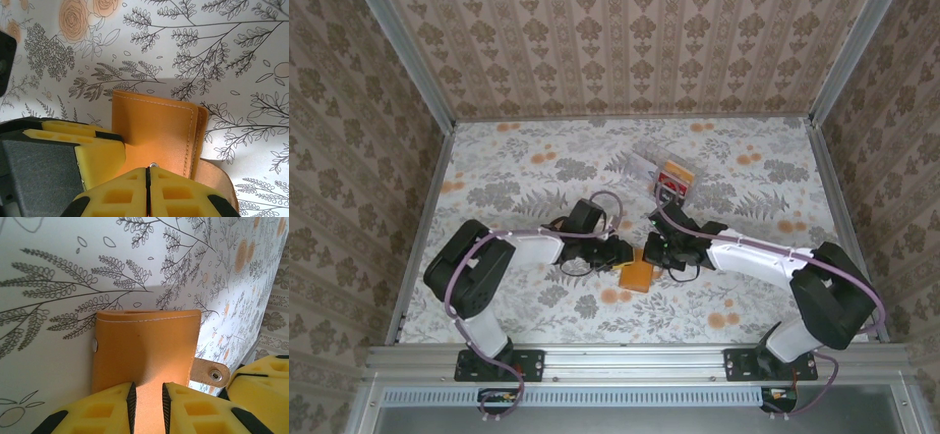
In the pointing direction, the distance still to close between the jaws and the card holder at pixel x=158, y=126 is 3.9cm.
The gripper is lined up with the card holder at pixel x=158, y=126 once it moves 0.8cm to the right and 0.7cm up.
